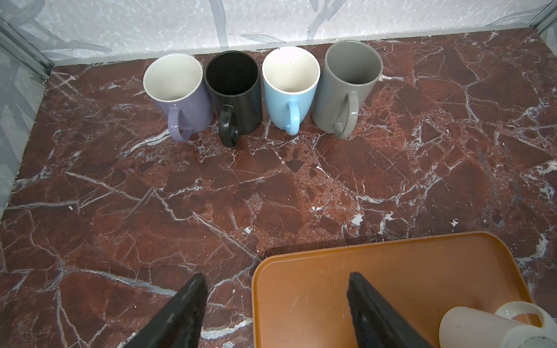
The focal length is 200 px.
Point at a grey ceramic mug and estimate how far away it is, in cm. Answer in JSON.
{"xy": [352, 69], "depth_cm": 30.6}
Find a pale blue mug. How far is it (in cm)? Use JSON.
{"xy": [291, 69], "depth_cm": 31.3}
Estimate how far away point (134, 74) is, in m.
0.399
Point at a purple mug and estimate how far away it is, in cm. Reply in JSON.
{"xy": [173, 77], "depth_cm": 32.2}
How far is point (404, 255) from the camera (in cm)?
29.1
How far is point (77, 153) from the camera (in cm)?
33.7
